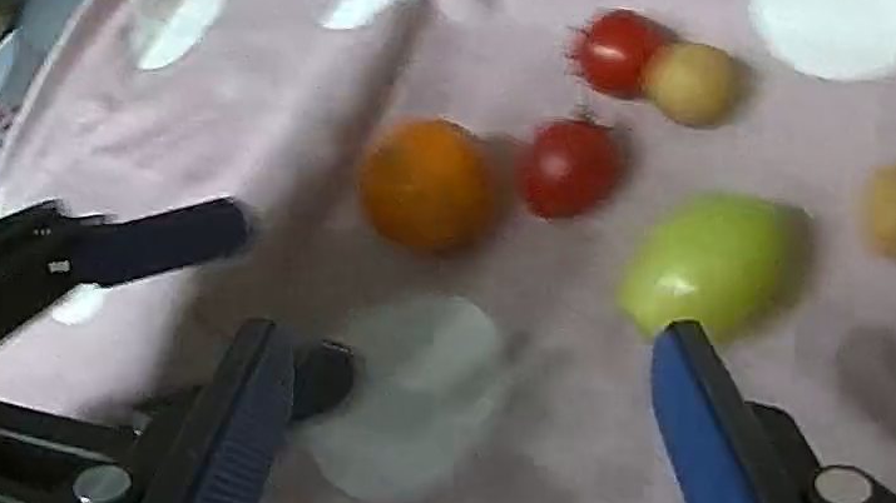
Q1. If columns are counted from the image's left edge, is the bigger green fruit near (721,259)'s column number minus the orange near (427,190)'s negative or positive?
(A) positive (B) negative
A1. A

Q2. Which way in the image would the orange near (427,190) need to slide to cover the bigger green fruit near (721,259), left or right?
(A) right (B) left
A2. A

